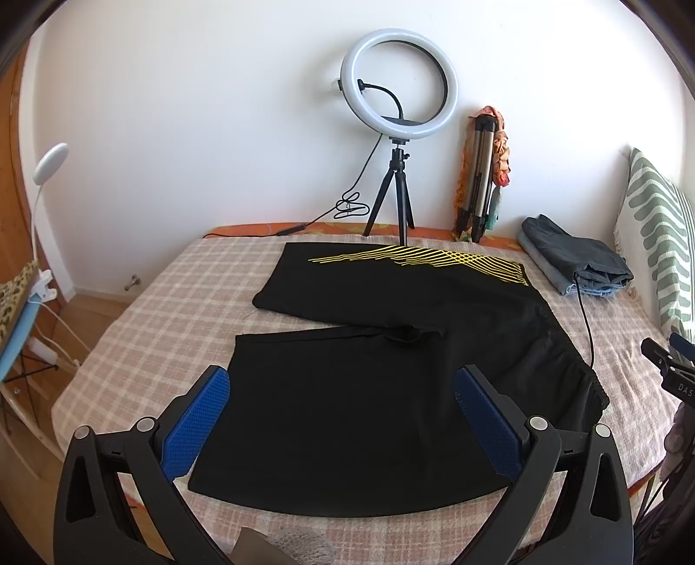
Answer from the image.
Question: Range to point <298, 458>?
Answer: 20.2 centimeters.

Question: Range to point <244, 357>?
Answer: 29.6 centimeters.

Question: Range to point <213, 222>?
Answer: 68.4 centimeters.

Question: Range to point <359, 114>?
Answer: 42.4 centimeters.

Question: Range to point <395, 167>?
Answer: 49.0 centimeters.

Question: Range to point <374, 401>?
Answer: 25.0 centimeters.

